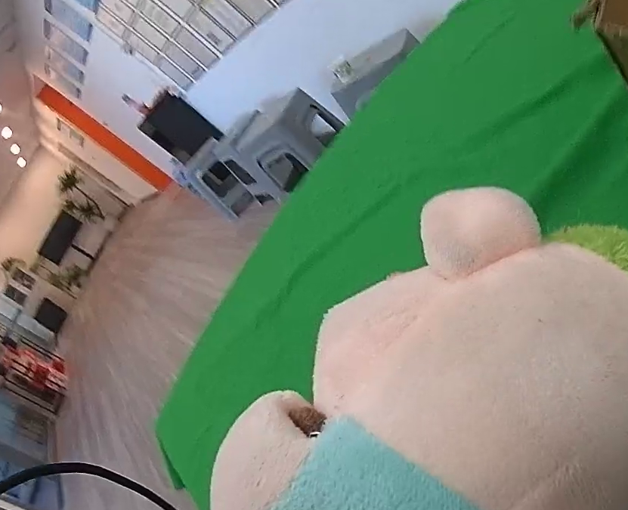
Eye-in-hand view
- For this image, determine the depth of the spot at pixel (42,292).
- About 20.0 feet
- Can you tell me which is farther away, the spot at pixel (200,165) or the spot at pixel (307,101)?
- The spot at pixel (200,165)
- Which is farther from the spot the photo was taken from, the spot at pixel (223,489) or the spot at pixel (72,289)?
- The spot at pixel (72,289)
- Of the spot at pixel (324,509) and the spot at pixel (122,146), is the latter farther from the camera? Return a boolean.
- True
